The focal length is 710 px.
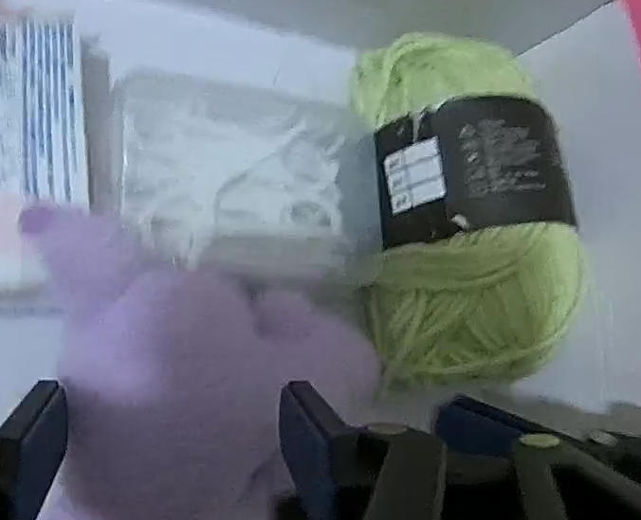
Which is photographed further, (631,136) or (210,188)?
(631,136)

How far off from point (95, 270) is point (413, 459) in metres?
0.09

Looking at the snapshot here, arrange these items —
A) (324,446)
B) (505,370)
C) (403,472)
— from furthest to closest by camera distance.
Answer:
1. (505,370)
2. (324,446)
3. (403,472)

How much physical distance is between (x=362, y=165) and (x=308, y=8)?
0.06m

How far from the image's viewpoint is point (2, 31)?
0.596 feet

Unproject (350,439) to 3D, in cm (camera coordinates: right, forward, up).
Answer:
(0.6, 11.5, -2.9)

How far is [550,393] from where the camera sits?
0.26 meters

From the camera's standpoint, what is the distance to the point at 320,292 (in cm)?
23.0

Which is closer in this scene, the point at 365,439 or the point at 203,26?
the point at 365,439

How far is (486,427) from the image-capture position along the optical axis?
0.627 ft

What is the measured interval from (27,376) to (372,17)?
17.5 centimetres

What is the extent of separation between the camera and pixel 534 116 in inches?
8.91

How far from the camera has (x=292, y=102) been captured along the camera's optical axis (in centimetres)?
22.3

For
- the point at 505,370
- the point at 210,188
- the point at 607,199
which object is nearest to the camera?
the point at 210,188

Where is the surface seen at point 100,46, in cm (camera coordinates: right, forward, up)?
(-7.2, 22.1, 7.2)

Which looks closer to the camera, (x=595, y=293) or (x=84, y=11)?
(x=84, y=11)

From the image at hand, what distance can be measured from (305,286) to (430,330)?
0.137ft

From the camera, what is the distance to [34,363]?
0.19 meters

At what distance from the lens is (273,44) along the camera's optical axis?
0.26m

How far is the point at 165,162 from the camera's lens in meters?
0.20

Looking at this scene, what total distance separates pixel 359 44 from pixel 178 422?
0.18m

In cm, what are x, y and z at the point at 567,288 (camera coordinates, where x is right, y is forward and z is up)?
(8.1, 22.0, -0.9)

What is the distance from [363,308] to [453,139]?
0.207 ft
